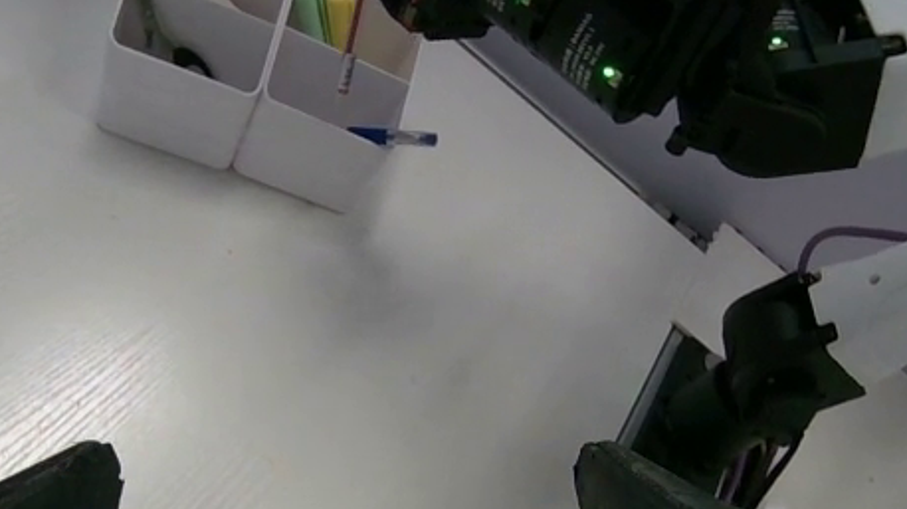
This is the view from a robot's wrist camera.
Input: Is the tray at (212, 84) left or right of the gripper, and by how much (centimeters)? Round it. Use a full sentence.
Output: To be in line with the tray at (212, 84), the fingertips should slide 9 centimeters to the left.
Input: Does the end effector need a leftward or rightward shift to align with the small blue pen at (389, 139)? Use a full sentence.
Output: Horizontally, the small blue pen at (389, 139) is offset from the gripper to the right.
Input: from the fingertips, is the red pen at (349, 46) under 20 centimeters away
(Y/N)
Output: N
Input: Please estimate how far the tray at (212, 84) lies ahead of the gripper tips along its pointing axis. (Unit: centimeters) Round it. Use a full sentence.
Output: In the pointing direction, the distance still to close between the jaws and the tray at (212, 84) is 35 centimeters.
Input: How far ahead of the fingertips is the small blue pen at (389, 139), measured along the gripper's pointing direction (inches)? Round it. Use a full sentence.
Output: The gripper's remaining advance to be level with the small blue pen at (389, 139) is 14 inches.
